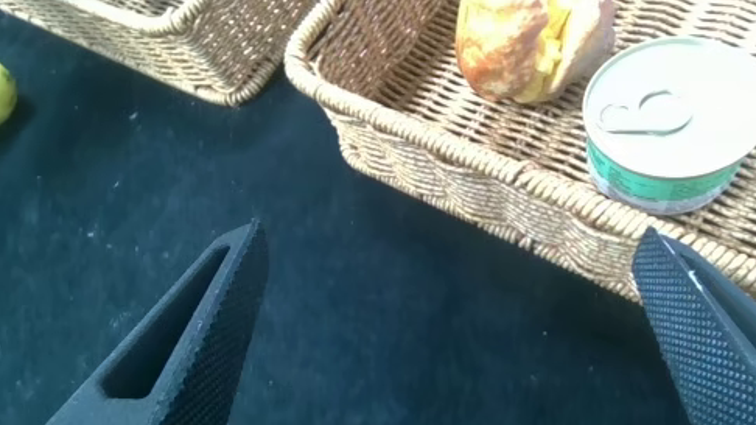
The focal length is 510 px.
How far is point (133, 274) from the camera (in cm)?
29.9
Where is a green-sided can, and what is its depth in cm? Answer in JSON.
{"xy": [677, 103], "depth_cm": 19.6}
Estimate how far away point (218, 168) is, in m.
0.313
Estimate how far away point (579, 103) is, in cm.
25.3
